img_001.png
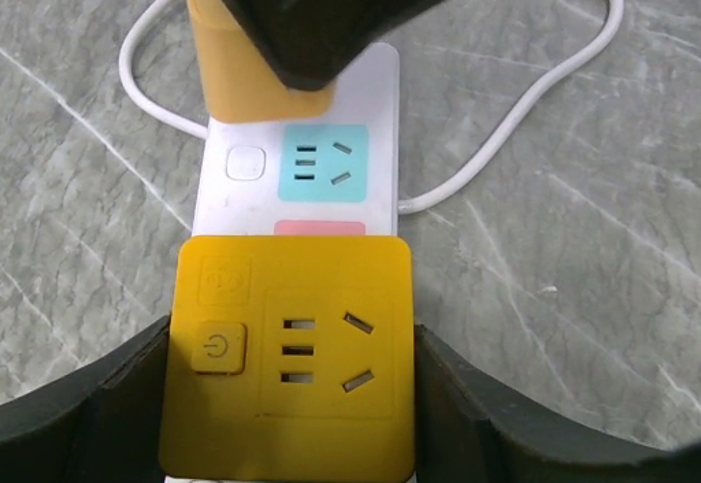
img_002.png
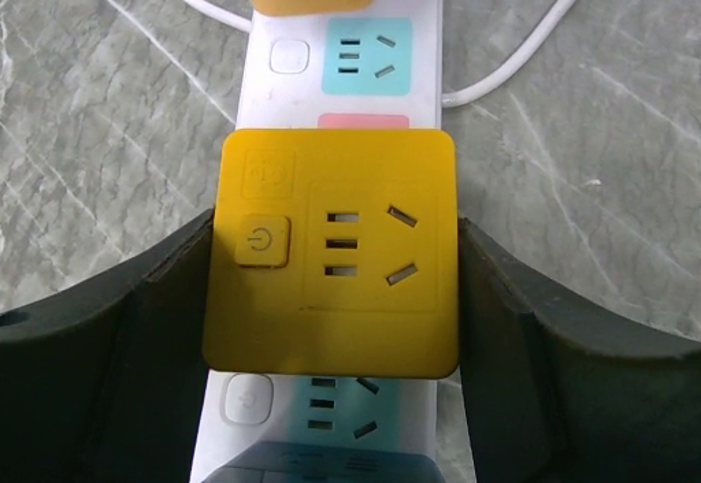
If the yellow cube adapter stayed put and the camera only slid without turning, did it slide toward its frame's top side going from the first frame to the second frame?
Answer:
No.
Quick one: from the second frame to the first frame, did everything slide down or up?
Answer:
Down.
